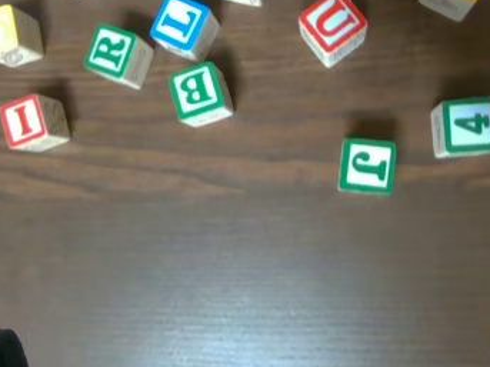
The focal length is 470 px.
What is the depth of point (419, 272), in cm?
28.9
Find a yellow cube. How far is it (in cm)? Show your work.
Location: (7, 29)
Edges: (2, 5), (14, 65)
Size in the image = sqrt((14 - 2)^2 + (65 - 5)^2) = 61 px
True size: about 4.1 cm
Depth = focal length * true size / size in the image = 470 * 4.1 / 61 = 31.6 cm
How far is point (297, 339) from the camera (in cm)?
30.2
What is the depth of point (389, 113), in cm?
29.3
